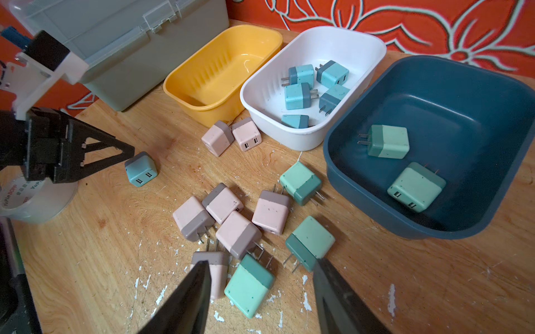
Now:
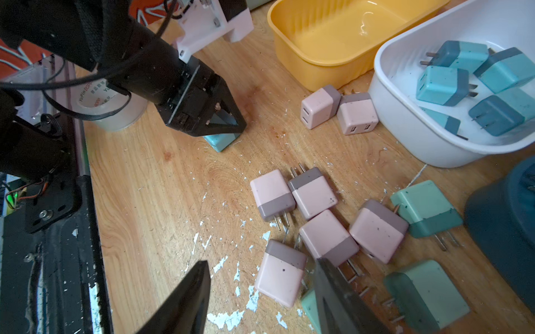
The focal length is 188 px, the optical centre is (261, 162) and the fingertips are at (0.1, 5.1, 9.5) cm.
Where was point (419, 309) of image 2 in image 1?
[303, 253]
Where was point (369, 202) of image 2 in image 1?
[262, 193]
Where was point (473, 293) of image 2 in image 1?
[346, 227]
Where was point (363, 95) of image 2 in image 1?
[246, 119]
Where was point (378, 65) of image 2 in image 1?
[241, 97]
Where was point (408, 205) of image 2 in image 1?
[287, 184]
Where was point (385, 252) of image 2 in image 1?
[276, 223]
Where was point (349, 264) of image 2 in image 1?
[255, 245]
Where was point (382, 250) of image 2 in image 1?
[274, 223]
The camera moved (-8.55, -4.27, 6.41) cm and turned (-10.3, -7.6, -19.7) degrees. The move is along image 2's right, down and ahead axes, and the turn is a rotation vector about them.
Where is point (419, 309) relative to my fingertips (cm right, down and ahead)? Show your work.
Same point in image 1: (303, 253)
Lens distortion: small
With the camera's turn undone = (303, 253) rotated by (10.3, 7.6, 19.7) degrees = (299, 229)
Parallax in x = 299 - 419 = -120 px
Pixels from centre = 299 - 261 = 38 px
Depth = (focal length × move right - pixels from centre × move ahead) / parallax = (188 × (-8.55) - 38 × 6.41) / (-120) = (-1607.4 - 243.58) / (-120) = -1850.98 / (-120) = 15.4 cm
Right of the camera ≈ 13.0 cm
Down from the camera ≈ 11.3 cm
From the fingertips = (right, down, depth) - fingertips = (13.0, 11.3, 15.4) - (0.1, 5.1, 9.5) = (12.9, 6.2, 5.9) cm
If I closed now, would that point be between the fingertips? no
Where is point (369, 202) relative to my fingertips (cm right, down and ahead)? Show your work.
Same point in image 1: (262, 193)
Lens distortion: small
With the camera's turn undone = (262, 193) rotated by (10.3, 7.6, 19.7) degrees = (282, 162)
Parallax in x = 282 - 369 = -87 px
Pixels from centre = 282 - 261 = 21 px
Depth = (focal length × move right - pixels from centre × move ahead) / parallax = (188 × (-8.55) - 21 × 6.41) / (-87) = (-1607.4 - 134.61) / (-87) = -1742.01 / (-87) = 20.0 cm
Right of the camera ≈ 11.6 cm
Down from the camera ≈ 4.0 cm
From the fingertips = (right, down, depth) - fingertips = (11.6, 4.0, 20.0) - (0.1, 5.1, 9.5) = (11.5, -1.1, 10.5) cm
If I closed now, would that point be between the fingertips? no
